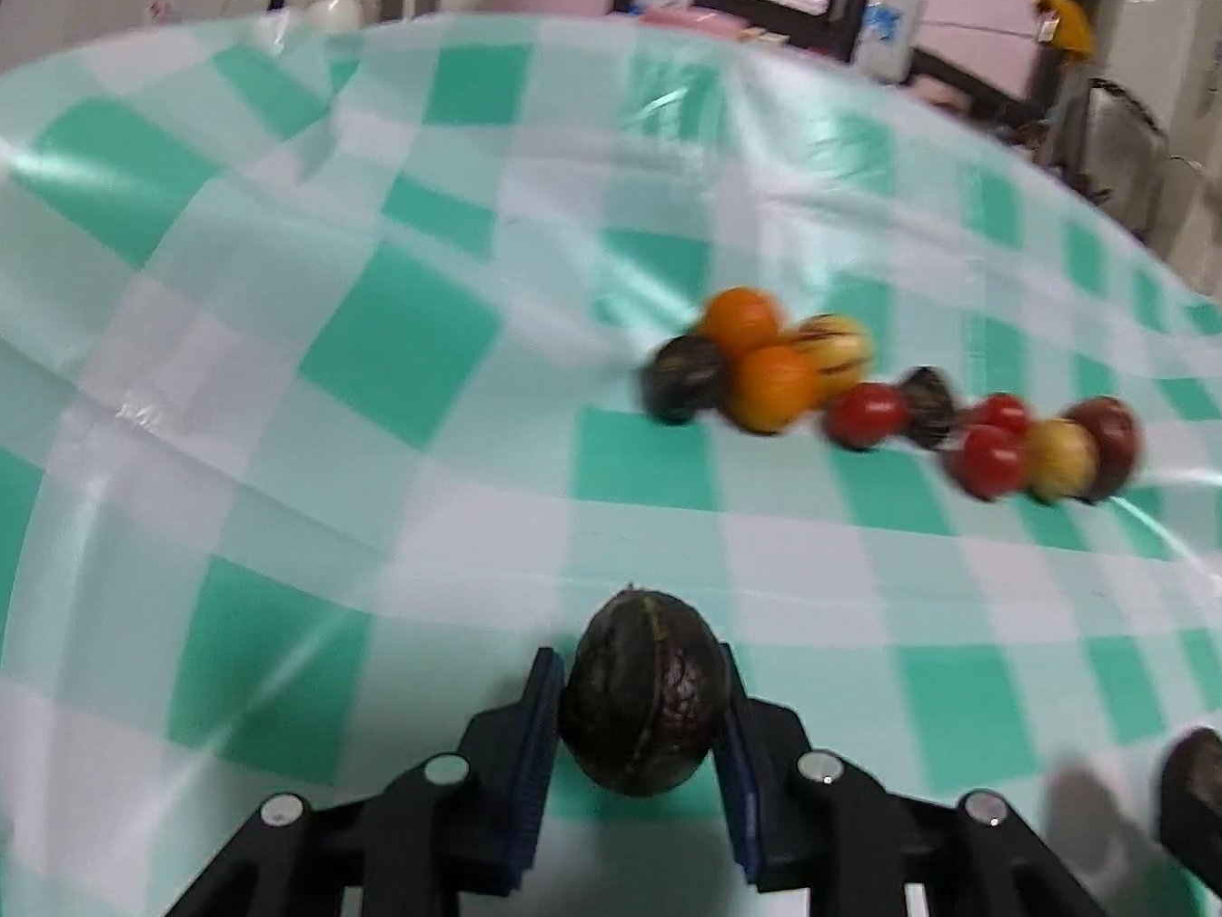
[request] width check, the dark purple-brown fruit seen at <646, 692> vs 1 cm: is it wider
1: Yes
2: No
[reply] 1: Yes
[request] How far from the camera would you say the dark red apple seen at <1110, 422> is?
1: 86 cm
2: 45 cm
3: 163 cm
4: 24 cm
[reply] 4: 24 cm
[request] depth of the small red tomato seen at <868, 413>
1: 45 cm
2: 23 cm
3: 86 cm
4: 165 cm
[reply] 2: 23 cm
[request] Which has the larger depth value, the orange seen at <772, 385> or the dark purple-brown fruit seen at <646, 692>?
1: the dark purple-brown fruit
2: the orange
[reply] 2: the orange
